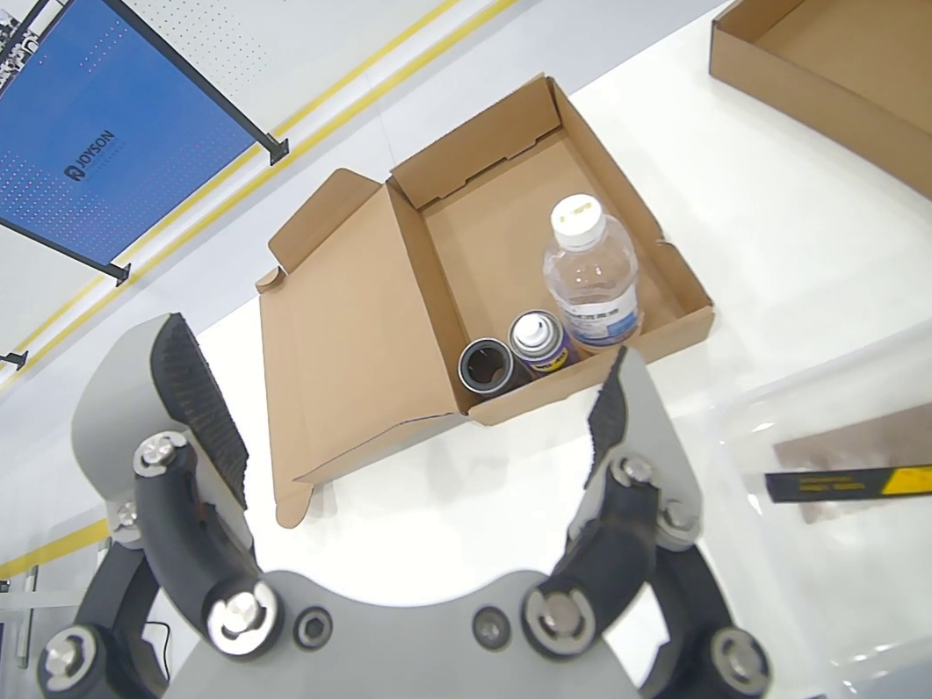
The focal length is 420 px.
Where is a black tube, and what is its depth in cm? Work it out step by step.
Location: (486, 368)
Endpoints: (476, 340), (503, 392)
Apparent size = sqrt((503 - 476)**2 + (392 - 340)**2) = 59 px
Physical size ~ 5.2 cm
Distance = focal length * physical size / apparent size = 420 * 5.2 / 59 = 37.0 cm
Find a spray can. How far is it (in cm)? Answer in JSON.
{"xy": [541, 339], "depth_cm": 32.2}
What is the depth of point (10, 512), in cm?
264.4
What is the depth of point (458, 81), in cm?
185.8
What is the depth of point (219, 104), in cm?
213.2
